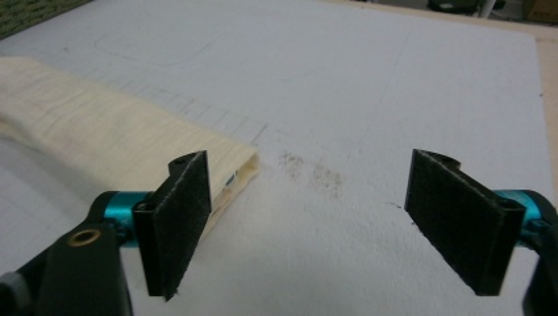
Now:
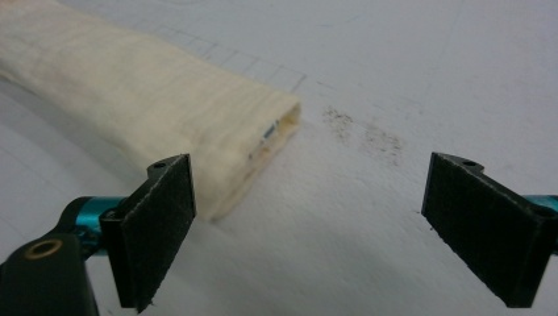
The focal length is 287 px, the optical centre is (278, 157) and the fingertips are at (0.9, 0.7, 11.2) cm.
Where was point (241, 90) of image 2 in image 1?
[210, 142]
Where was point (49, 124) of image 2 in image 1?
[50, 176]
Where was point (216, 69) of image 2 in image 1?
[192, 126]
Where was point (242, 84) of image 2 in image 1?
[212, 140]
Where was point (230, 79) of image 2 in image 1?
[203, 135]
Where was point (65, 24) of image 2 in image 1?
[72, 92]
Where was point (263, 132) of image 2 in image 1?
[225, 181]
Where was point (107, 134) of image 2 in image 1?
[102, 185]
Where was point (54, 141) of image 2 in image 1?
[55, 191]
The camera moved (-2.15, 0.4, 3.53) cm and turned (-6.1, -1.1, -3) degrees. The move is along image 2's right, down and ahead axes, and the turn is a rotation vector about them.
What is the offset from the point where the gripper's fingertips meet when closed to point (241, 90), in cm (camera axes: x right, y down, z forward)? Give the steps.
In image 1: (210, 142)
Lens distortion: small
Corrected for the turn = (210, 142) rotated by (6.1, 1.1, 3) degrees = (217, 108)
Shift in x = 217 - 241 = -24 px
Pixels from centre = 217 - 278 = -61 px
Depth = (focal length * move right - pixels from centre * move ahead) / shift = (287 * (-2.15) - (-61) * 3.53) / (-24) = (-617.05 - (-215.33)) / (-24) = -401.72 / (-24) = 16.7 cm
Right of the camera = (x - centre x) * depth / focal length = (241 - 278) * 16.7 / 287 = -2.2 cm
Down from the camera = (y - centre y) * depth / focal length = (90 - 157) * 16.7 / 287 = -3.9 cm
Offset = (right, down, depth) - fingertips = (-2.2, -3.9, 16.7) - (0.9, 0.7, 11.2) = (-3.1, -4.6, 5.5) cm
If I closed now, would that point be between the fingertips? no
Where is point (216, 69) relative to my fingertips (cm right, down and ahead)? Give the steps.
In image 1: (192, 126)
Lens distortion: small
Corrected for the turn = (192, 126) rotated by (6.1, 1.1, 3) degrees = (199, 90)
Shift in y = 90 - 69 = 21 px
Pixels from centre = 90 - 157 = -67 px
Depth = (focal length * move down - pixels from centre * move ahead) / shift = (287 * 0.4 - (-67) * 3.53) / 21 = (114.8 - (-236.51)) / 21 = 351.31 / 21 = 16.7 cm
Right of the camera = (x - centre x) * depth / focal length = (216 - 278) * 16.7 / 287 = -3.6 cm
Down from the camera = (y - centre y) * depth / focal length = (69 - 157) * 16.7 / 287 = -5.1 cm
Offset = (right, down, depth) - fingertips = (-3.6, -5.1, 16.7) - (0.9, 0.7, 11.2) = (-4.5, -5.8, 5.5) cm
If I closed now, would that point be between the fingertips? no
